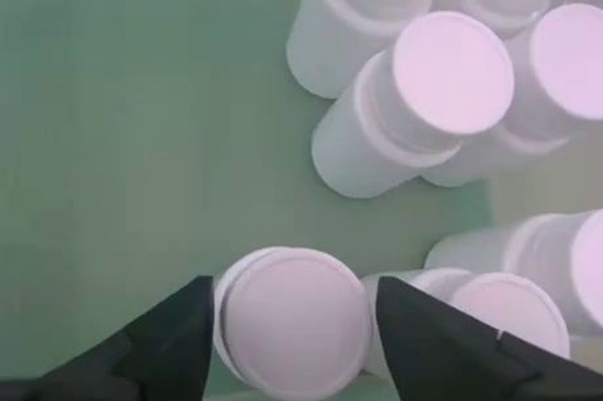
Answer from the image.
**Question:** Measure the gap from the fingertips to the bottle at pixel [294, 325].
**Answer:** Around 0.012 m, I'd say.

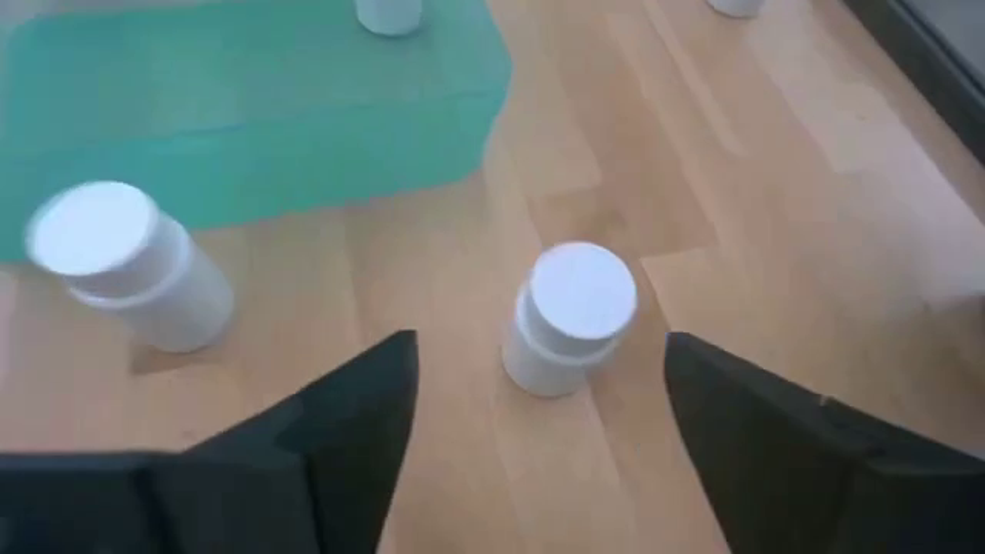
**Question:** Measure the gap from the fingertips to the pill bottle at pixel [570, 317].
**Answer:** Around 0.052 m, I'd say.

